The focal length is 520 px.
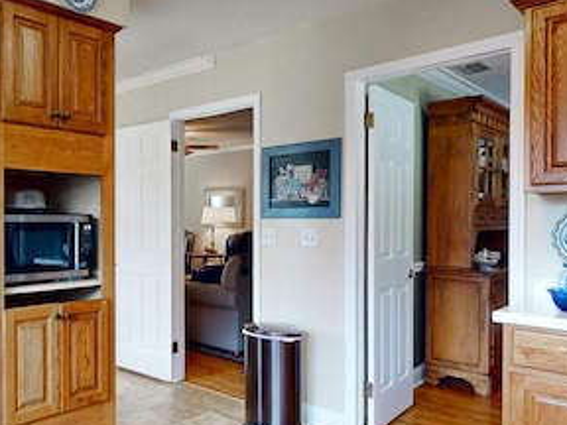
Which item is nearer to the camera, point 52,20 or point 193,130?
point 52,20

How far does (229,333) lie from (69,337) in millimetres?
2818

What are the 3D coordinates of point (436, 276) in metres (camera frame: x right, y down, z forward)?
(1.14, 0.52, 4.48)

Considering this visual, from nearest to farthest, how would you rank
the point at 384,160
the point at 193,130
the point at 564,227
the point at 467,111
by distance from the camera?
the point at 564,227 → the point at 384,160 → the point at 467,111 → the point at 193,130

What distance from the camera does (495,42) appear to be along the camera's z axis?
2849 millimetres

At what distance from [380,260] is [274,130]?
108cm

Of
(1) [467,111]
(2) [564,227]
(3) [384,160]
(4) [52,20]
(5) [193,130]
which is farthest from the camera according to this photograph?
(5) [193,130]

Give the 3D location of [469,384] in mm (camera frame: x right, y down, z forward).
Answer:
(1348, 1331, 4351)

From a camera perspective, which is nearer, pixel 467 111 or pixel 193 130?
pixel 467 111

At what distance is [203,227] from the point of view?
357 inches

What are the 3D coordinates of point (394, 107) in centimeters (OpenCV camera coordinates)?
(66, -68, 364)

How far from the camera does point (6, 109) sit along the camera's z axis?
1.89 metres

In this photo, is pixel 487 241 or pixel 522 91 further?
pixel 487 241

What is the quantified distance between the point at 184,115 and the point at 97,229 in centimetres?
186

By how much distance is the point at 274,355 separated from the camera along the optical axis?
3.14 m

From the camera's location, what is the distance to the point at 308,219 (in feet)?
11.2

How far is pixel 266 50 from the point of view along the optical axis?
3.63 metres

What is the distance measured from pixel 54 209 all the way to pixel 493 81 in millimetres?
3952

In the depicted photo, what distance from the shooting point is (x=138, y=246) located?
4.14 metres

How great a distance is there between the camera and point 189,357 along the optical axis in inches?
193

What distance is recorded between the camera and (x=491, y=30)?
2.87 m

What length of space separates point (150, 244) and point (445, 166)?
240 cm

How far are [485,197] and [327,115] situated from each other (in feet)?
6.15
